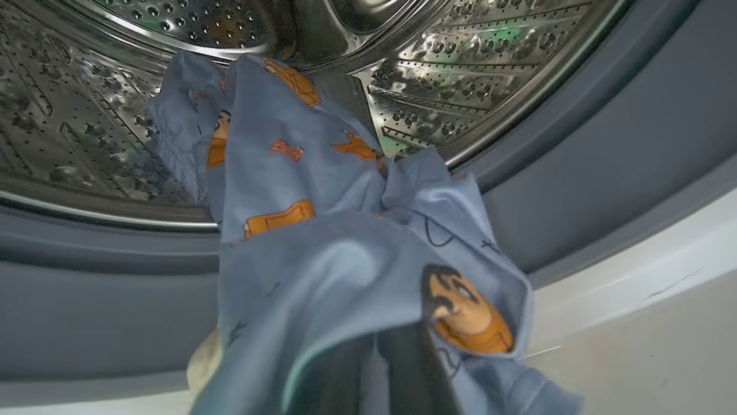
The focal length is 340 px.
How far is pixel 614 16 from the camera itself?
0.122 m

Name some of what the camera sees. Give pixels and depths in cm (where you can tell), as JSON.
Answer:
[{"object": "grey gasket", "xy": [634, 132], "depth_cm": 11.5}, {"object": "clothes", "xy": [329, 251]}, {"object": "steel drum", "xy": [462, 50]}]

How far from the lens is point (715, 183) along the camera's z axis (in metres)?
0.099

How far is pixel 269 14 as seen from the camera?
38.3cm

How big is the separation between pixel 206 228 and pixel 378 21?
33.6 cm

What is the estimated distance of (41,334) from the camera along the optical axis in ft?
0.404

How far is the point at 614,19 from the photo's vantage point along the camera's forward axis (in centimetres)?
12.2

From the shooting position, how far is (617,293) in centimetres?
18.5

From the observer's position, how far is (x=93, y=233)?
16.1 cm

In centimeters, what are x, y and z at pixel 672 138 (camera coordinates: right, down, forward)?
(9.9, -2.3, 10.3)

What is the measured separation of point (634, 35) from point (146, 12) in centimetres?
42.5

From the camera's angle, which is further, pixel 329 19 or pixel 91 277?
pixel 329 19

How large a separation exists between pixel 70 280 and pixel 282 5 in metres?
0.350

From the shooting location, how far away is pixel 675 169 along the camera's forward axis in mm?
102

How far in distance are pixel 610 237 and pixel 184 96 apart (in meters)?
0.325

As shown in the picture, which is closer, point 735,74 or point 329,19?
point 735,74

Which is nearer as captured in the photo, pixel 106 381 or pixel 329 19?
pixel 106 381

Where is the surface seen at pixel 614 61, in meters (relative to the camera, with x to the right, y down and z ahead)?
(0.093, -0.055, 0.120)
